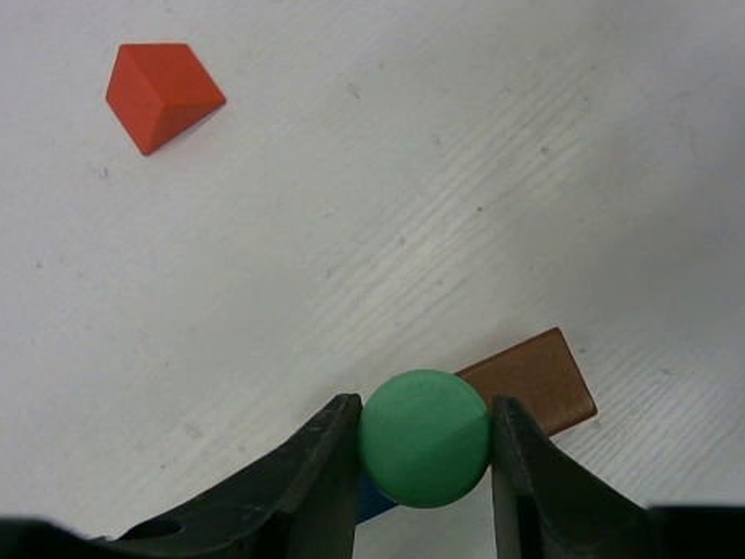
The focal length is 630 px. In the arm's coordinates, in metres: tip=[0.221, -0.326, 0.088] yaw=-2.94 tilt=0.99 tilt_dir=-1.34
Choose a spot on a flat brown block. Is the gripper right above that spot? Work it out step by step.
Flat brown block: at (535, 384)
Spot straight below the gripper: (420, 441)
Error right in the image: about 0.032 m
Error up in the image: about 0.017 m
Image right, in the arm's axes = (cos(yaw), sin(yaw)) = (cos(-2.94), sin(-2.94)) = (-0.980, -0.200)
Image up, in the arm's axes = (-sin(yaw), cos(yaw)) = (0.200, -0.980)
Move = error right * image right + error up * image up = 0.032 * (-0.980, -0.200) + 0.017 * (0.200, -0.980) = (-0.028, -0.023) m
Goal = tip + move = (0.221, -0.326) + (-0.028, -0.023) = (0.193, -0.349) m
Distance to move = sqrt((-0.028)^2 + (-0.023)^2) = 0.036 m
Lined up (within 0.02 m)? 0.036 >= 0.02, so no
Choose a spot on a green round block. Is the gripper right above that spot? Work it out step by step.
Green round block: at (425, 435)
Spot straight below the gripper: (420, 441)
Error right in the image: about 0.002 m
Error up in the image: about 0.002 m
Image right, in the arm's axes = (cos(yaw), sin(yaw)) = (cos(-2.94), sin(-2.94)) = (-0.980, -0.200)
Image up, in the arm's axes = (-sin(yaw), cos(yaw)) = (0.200, -0.980)
Move = error right * image right + error up * image up = 0.002 * (-0.980, -0.200) + 0.002 * (0.200, -0.980) = (-0.002, -0.002) m
Goal = tip + move = (0.221, -0.326) + (-0.002, -0.002) = (0.219, -0.328) m
Distance to move = sqrt((-0.002)^2 + (-0.002)^2) = 0.003 m
Lined up (within 0.02 m)? 0.003 < 0.02, so yes
